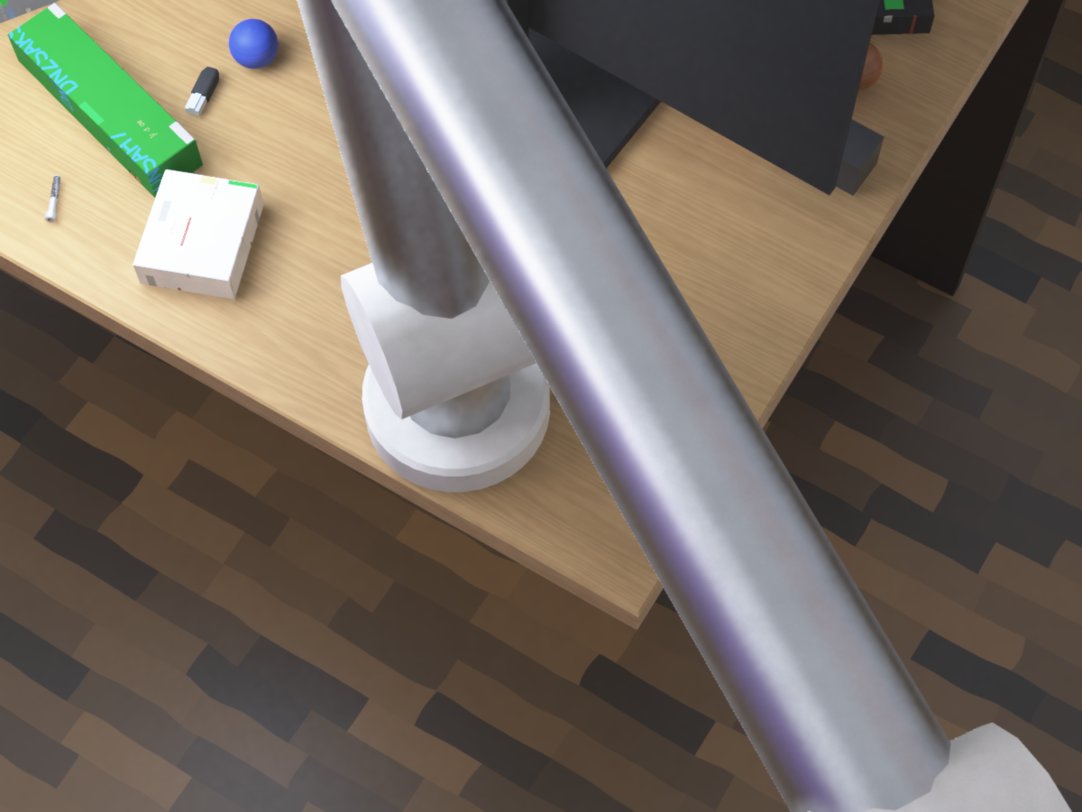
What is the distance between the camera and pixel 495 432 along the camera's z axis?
1338mm

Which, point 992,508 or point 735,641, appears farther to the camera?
point 992,508

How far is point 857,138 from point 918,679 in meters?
0.755

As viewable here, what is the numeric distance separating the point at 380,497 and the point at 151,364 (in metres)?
0.320

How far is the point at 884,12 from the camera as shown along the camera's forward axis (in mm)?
1518

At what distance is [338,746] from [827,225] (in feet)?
2.738

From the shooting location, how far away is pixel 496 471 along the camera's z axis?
4.382 ft

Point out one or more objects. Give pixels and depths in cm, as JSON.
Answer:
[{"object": "ball", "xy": [253, 43], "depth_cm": 149.5}]

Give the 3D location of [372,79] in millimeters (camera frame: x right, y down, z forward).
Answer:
(-96, -187, 1077)

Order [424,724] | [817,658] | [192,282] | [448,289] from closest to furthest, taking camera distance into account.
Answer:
[817,658] → [448,289] → [192,282] → [424,724]

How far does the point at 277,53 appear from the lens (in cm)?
153.4

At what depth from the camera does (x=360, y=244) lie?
1451 millimetres

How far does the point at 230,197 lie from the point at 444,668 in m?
0.731

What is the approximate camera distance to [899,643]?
6.605 ft

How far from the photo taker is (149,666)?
2.009 metres

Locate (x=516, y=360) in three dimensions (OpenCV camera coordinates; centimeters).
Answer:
(-1.6, -3.0, 124.2)

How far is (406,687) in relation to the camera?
1.996m

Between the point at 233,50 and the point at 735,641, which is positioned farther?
the point at 233,50
